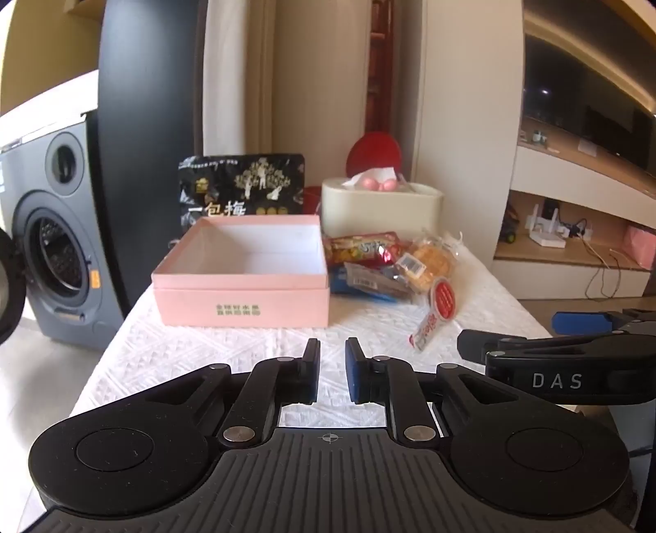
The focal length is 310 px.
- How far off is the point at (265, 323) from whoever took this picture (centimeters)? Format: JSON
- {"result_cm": 33.6}
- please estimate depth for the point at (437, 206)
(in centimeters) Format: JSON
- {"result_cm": 55.8}
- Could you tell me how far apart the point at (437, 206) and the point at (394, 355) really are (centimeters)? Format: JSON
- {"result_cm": 35.6}
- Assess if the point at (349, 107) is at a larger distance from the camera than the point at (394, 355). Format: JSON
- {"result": true}
